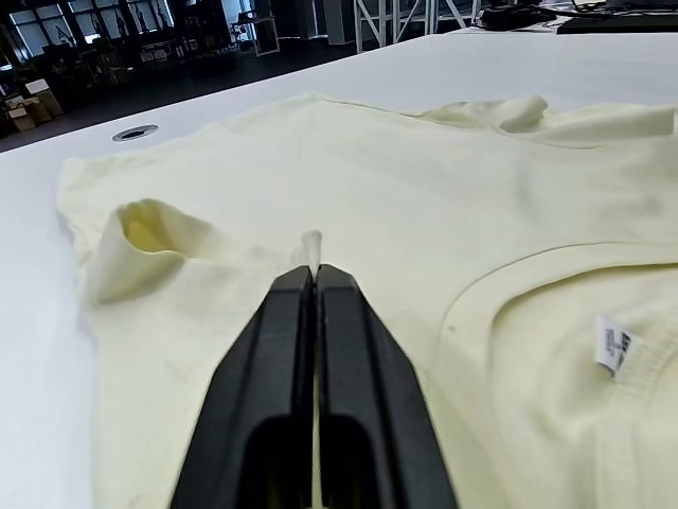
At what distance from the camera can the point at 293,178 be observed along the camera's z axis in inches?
10.89

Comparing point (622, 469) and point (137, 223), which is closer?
point (622, 469)

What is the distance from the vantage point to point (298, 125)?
0.365 metres

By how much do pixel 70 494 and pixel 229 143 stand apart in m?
0.324

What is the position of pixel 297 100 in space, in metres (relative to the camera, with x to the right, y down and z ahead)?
(-0.054, -0.228, 0.434)

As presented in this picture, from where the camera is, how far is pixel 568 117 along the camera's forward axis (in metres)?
0.299

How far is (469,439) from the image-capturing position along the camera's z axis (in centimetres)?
9.3

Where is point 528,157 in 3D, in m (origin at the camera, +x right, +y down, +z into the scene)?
(0.144, -0.084, 0.242)

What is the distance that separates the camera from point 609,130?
0.840 ft

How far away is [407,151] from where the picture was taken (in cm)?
27.6

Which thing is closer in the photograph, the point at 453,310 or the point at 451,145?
the point at 453,310

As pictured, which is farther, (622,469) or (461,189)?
(461,189)

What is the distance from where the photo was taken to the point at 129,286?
0.150 metres

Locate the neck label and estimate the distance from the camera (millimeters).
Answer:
(611, 349), 111 millimeters

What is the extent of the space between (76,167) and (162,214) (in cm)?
23.5

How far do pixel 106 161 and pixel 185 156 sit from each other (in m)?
0.079

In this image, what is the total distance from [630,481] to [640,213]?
16.2 cm

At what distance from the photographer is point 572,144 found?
0.817 feet
